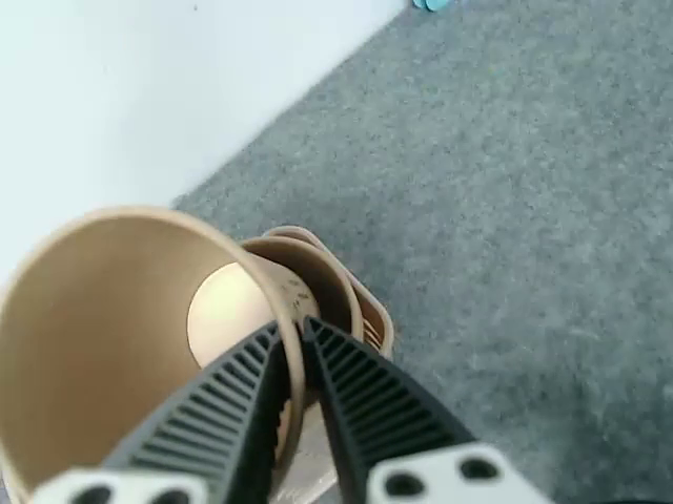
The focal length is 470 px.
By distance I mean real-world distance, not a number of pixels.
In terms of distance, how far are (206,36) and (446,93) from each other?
0.661ft

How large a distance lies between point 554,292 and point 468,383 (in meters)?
0.084

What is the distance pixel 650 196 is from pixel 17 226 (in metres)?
0.484

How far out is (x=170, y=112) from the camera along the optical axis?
15.95 inches

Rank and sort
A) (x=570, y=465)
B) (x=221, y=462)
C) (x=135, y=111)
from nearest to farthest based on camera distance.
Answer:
(x=221, y=462) → (x=570, y=465) → (x=135, y=111)

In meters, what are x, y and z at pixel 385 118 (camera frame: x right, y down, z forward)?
(0.043, -0.118, 0.407)

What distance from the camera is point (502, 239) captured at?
0.339 m

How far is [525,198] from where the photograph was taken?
34.8cm

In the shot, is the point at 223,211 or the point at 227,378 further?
the point at 223,211

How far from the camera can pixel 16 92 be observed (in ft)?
1.069

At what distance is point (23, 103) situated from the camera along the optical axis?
0.334 m

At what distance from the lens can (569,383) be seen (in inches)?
11.52

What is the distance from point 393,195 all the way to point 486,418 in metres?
0.175

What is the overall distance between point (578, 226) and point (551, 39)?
175 mm

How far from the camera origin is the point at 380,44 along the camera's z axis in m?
0.442

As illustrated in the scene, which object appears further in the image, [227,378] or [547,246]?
[547,246]

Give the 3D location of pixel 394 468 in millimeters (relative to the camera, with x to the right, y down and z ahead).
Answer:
(9, 33, 75)

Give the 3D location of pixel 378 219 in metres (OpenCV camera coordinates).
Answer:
(0.033, -0.028, 0.369)

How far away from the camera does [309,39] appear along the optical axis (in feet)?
1.439

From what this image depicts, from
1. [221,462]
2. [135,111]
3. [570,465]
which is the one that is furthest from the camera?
[135,111]

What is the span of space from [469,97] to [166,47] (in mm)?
244

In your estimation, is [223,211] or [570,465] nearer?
[570,465]

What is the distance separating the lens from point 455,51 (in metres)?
0.419
